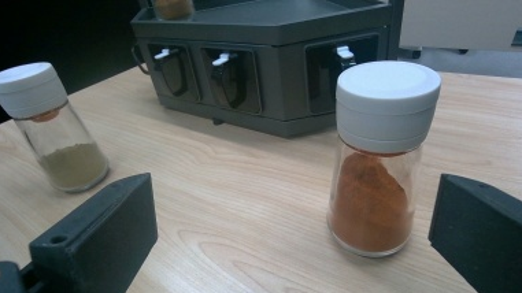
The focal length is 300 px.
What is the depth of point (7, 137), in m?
0.486
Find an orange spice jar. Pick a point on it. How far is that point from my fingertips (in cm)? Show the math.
Where the fingertips would meet: pixel (288, 182), depth: about 11.2 cm
Orange spice jar: pixel (378, 170), depth: about 17.9 cm
Forward = object depth - fingertip depth = 17.9 - 11.2 = 6.7 cm
Right of the fingertips: about 5.9 cm
Down from the fingertips: about -0.3 cm
Distance = sqrt(forward^2 + right^2 + down^2) = sqrt(6.7^2 + 5.9^2 + (-0.3)^2) = 8.9 cm
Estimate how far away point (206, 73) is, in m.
0.378
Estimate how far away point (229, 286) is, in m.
0.219
